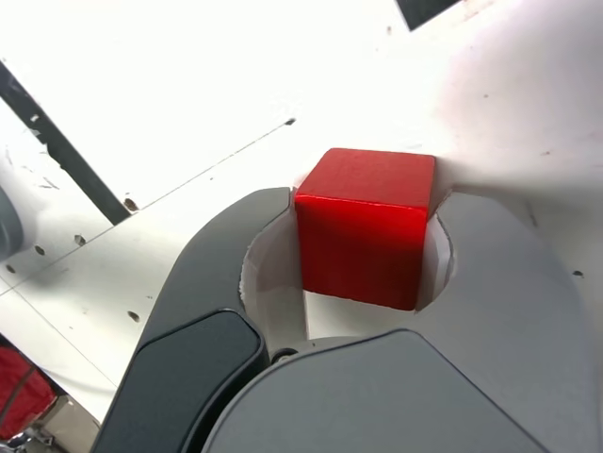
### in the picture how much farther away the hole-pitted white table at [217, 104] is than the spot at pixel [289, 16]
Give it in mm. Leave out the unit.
27

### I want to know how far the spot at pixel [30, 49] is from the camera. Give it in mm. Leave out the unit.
170

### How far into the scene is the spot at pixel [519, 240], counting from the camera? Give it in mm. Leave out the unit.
82

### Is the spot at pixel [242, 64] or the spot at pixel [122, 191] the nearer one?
spot at pixel [242, 64]

